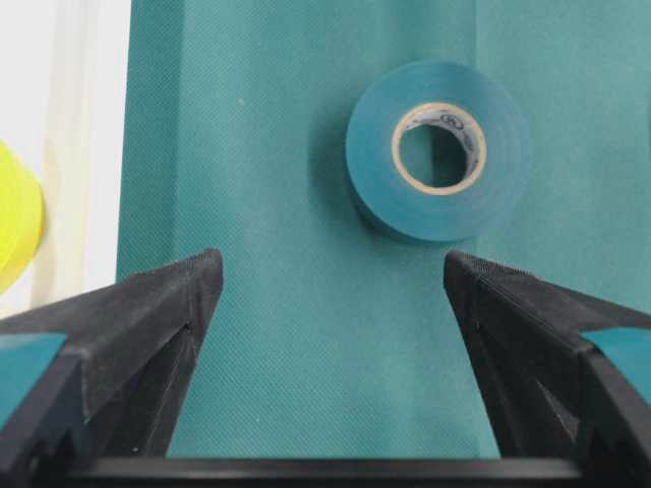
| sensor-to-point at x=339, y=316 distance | 25cm |
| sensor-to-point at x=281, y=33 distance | 27cm |
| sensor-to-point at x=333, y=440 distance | 24cm |
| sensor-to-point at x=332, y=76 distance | 27cm |
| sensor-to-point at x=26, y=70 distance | 26cm |
